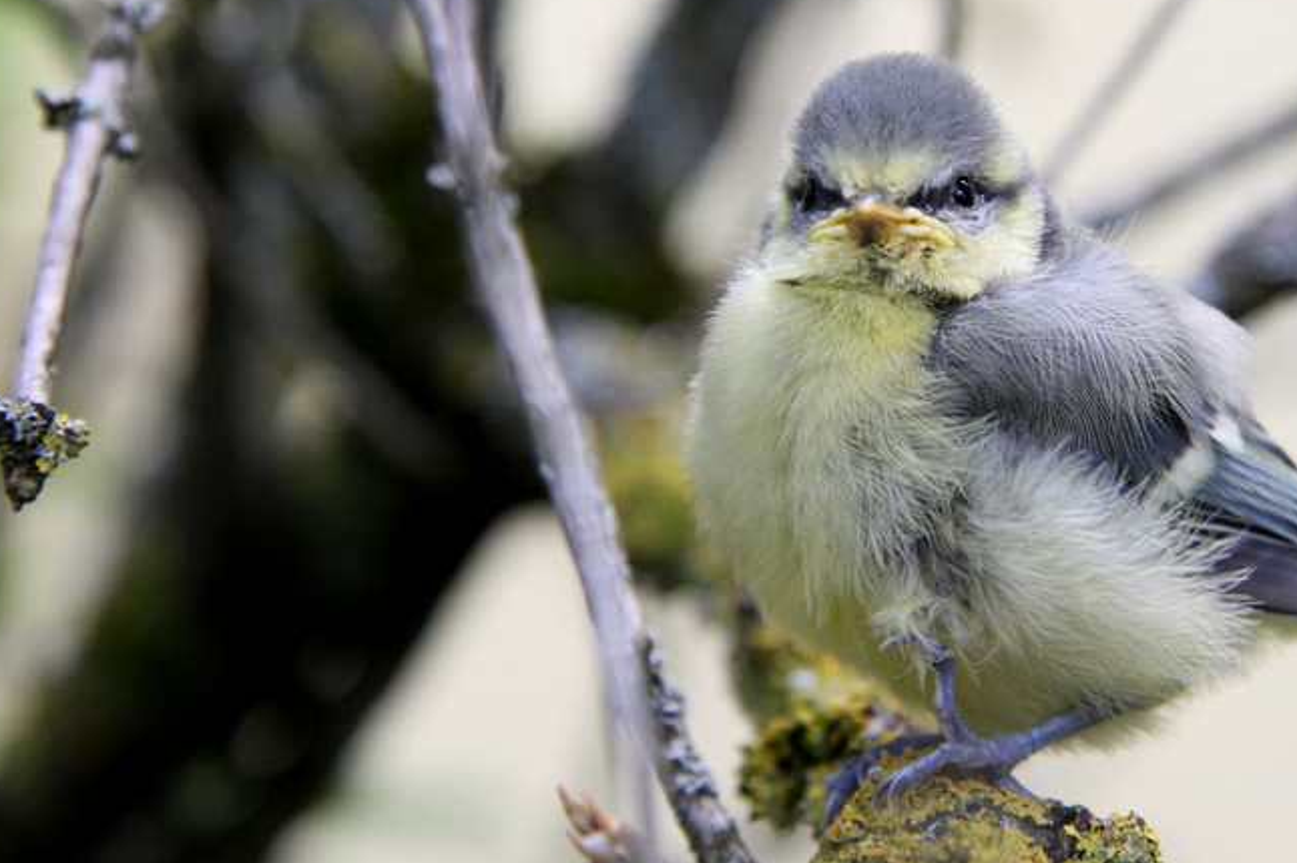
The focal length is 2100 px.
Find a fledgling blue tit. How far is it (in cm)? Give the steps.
Location: (992, 440)
Endpoints: (782, 181), (1197, 681)
Size in the image = sqrt((1197 - 782)^2 + (681 - 181)^2) = 650 px
Actual size: about 5.7 cm
Distance = focal length * actual size / size in the image = 2100 * 5.7 / 650 = 18.4 cm
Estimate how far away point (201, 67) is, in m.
0.236
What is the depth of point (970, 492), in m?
0.175
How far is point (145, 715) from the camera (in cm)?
25.8
